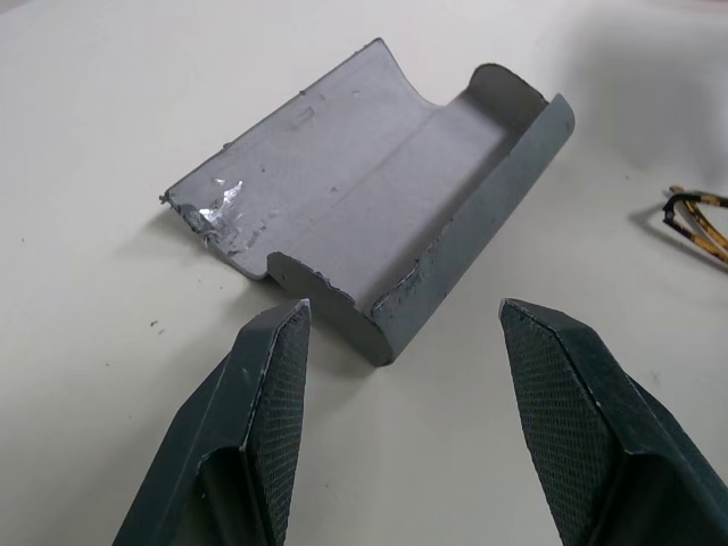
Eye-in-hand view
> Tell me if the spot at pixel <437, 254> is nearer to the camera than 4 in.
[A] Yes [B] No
B
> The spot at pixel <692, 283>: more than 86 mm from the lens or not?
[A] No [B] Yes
B
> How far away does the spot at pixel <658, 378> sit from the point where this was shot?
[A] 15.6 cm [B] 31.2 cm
A
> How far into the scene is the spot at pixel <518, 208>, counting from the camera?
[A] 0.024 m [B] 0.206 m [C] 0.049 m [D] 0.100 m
B
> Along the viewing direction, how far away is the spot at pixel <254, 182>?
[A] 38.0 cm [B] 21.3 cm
B
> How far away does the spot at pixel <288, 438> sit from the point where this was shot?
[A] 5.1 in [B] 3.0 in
B
